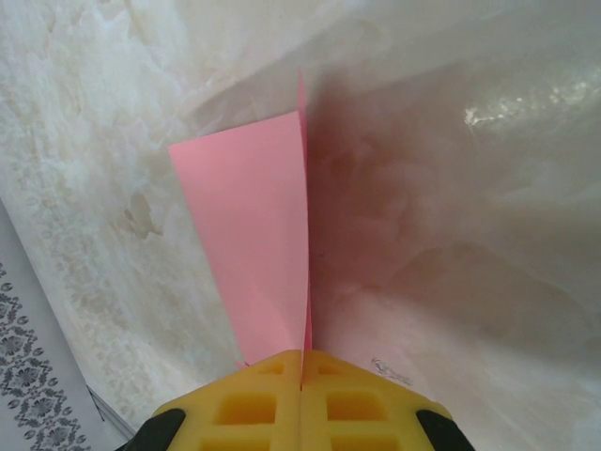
How far back from the lens is the surface at (63, 355)?
23.7 inches

If I'm looking through this camera, how far away is the surface at (182, 48)?
5.2 inches

Do you think the surface at (482, 261) or the surface at (21, 147) is closer to the camera?
the surface at (482, 261)

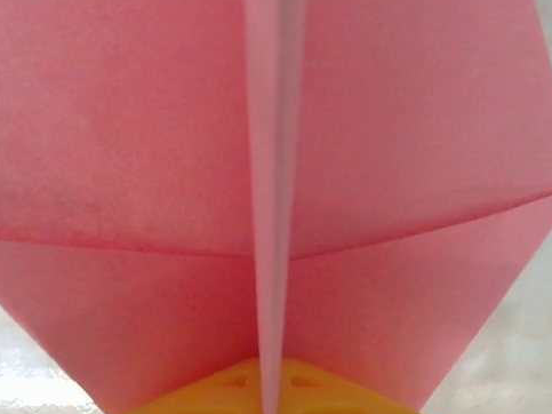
How far back from the lens is the surface at (338, 80)?
3.1 inches

If I'm looking through this camera, how far away is the surface at (304, 228)?
3.2 inches

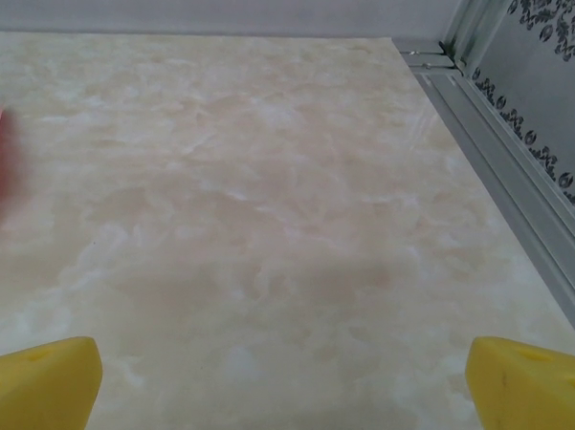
How far back from the lens is the surface at (210, 299)?
7.8 inches

If I'm looking through this camera, how far away is the surface at (114, 27)?
13.9 inches

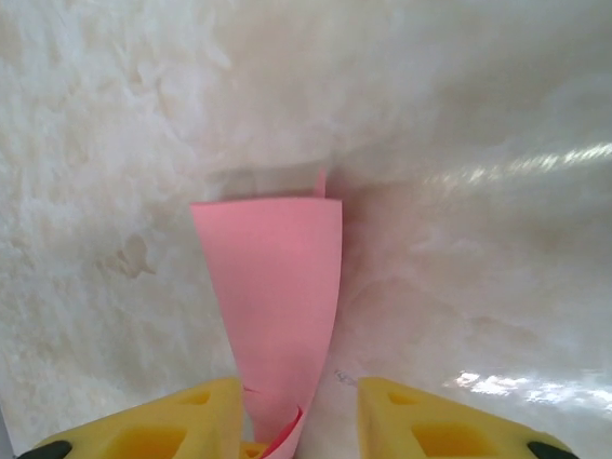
How far back from the lens is the surface at (120, 256)?
10.9 inches

If I'm looking through this camera, how far away is the surface at (335, 302)?
6.7 inches

